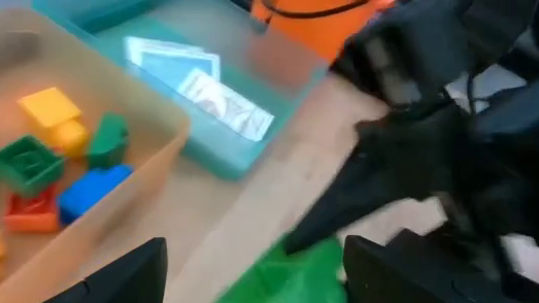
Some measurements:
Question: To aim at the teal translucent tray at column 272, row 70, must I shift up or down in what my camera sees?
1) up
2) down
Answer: 1

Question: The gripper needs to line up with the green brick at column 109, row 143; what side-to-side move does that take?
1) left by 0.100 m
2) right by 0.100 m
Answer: 1

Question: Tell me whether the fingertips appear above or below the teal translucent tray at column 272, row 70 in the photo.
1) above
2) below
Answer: 2

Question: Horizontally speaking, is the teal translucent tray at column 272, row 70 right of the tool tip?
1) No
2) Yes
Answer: 2

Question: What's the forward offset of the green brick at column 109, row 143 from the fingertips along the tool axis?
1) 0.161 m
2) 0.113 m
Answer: 1

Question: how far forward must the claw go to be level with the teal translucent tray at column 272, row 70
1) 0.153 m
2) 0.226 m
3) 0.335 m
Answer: 3

